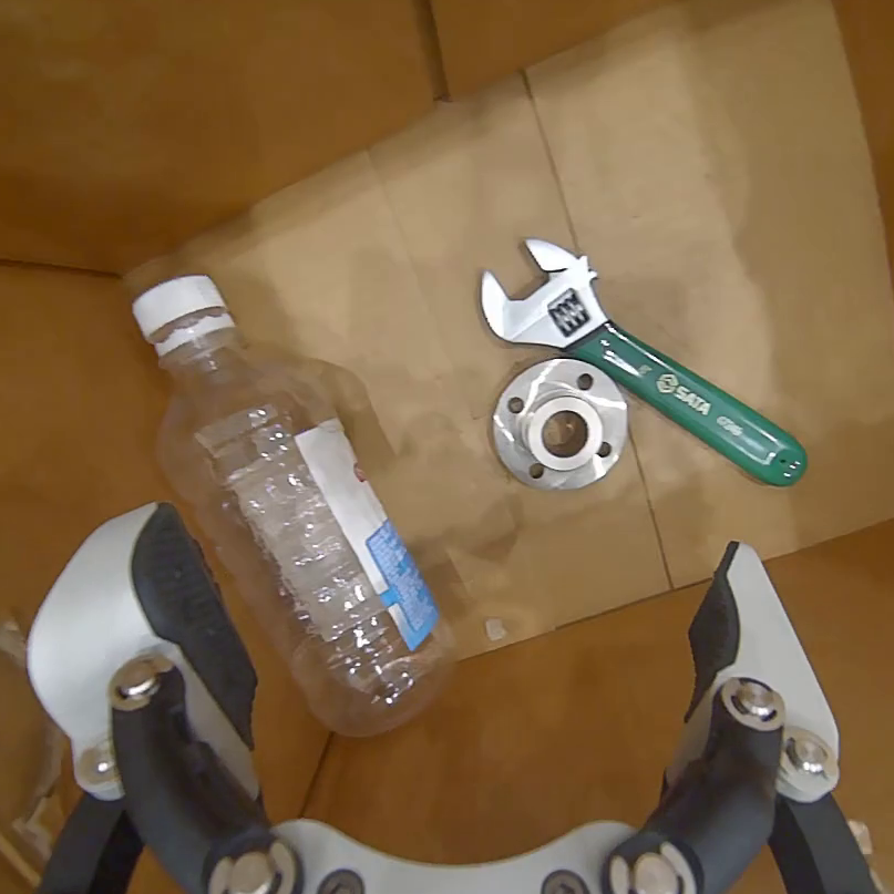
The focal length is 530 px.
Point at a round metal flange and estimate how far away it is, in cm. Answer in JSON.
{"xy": [558, 421], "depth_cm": 22.6}
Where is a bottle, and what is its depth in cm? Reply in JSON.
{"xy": [253, 442], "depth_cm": 17.9}
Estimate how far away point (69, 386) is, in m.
0.175
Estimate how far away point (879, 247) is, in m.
0.200
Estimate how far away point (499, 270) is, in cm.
21.3
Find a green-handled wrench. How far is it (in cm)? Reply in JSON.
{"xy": [563, 316], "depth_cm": 20.7}
